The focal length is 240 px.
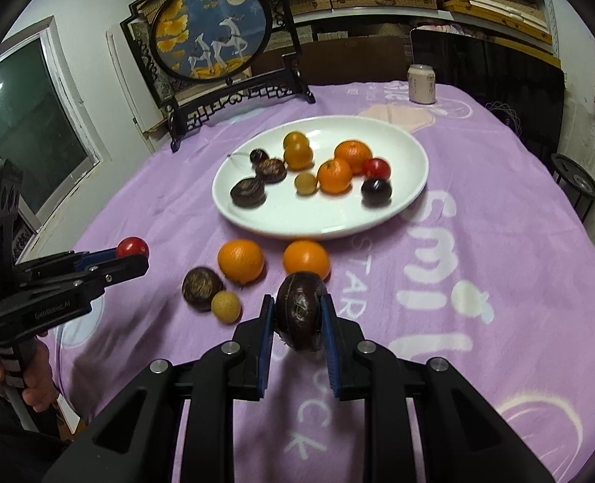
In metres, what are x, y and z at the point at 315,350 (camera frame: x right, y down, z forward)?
(0.009, 0.058, 0.119)

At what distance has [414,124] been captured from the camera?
343 mm

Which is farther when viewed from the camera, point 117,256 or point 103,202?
point 103,202

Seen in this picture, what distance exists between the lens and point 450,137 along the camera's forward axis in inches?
11.64

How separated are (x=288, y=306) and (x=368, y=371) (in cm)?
5.4

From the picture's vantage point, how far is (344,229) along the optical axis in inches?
7.15

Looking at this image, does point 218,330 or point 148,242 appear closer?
point 218,330

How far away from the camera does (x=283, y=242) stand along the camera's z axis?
232mm

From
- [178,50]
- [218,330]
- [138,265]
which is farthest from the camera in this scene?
[178,50]

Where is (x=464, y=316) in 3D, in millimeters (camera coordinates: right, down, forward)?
(123, 55, 139)

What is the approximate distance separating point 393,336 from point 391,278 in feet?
0.162

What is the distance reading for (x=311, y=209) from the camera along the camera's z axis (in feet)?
0.810

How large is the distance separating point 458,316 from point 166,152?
2.267 ft

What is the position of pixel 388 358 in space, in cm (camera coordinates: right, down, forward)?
(3.1, 4.0, 7.0)

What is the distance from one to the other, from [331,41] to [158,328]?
1309 millimetres

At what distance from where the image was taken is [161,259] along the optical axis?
9.94 inches

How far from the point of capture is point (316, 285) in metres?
0.123

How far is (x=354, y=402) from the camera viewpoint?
0.415 feet

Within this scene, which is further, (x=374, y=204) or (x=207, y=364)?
(x=374, y=204)

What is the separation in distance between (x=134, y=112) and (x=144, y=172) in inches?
42.15

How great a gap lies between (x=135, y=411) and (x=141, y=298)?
21.3 centimetres

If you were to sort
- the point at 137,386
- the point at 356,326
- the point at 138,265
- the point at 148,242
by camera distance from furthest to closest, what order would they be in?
1. the point at 148,242
2. the point at 138,265
3. the point at 356,326
4. the point at 137,386

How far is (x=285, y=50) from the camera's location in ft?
3.108
